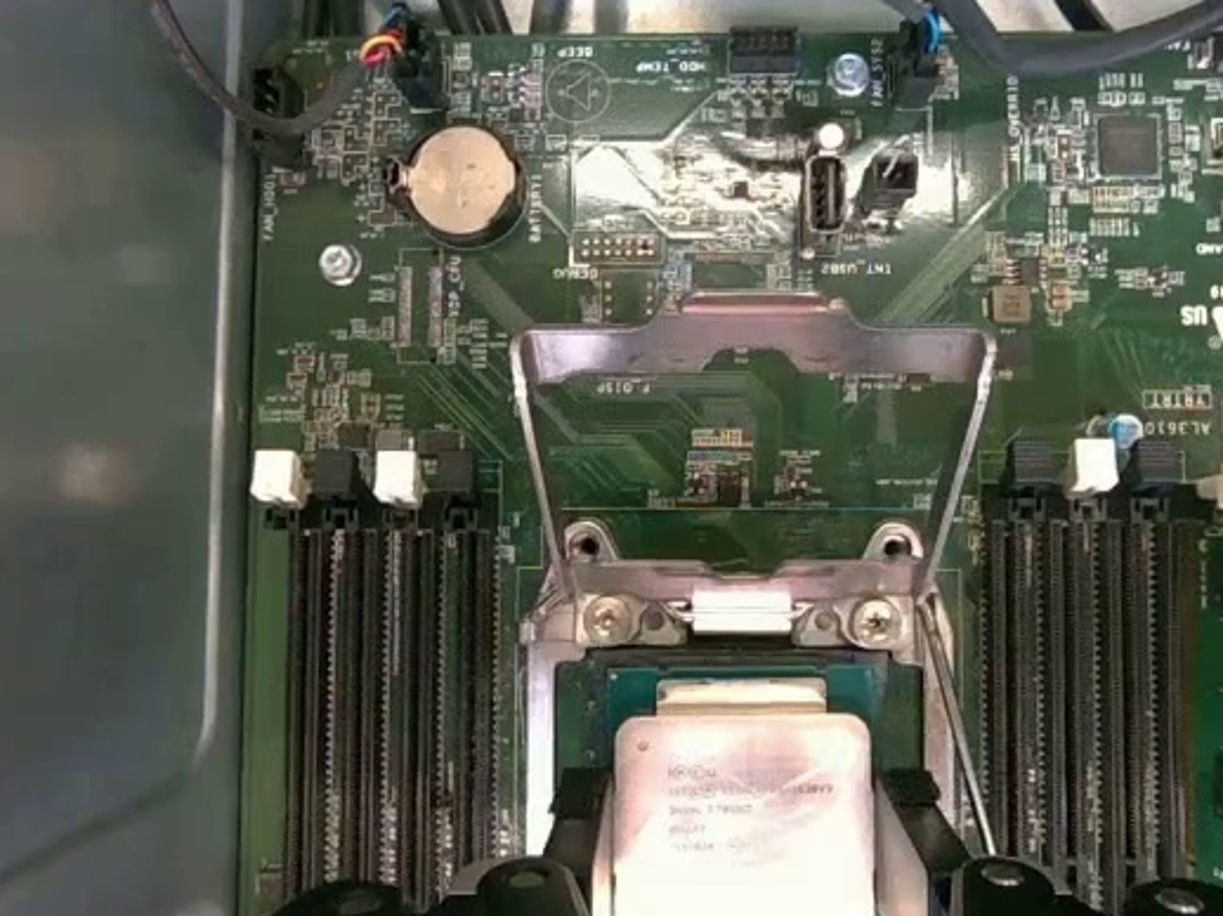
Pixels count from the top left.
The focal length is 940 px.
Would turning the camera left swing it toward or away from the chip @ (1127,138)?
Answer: away from
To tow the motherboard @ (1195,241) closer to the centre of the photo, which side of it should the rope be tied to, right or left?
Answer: left
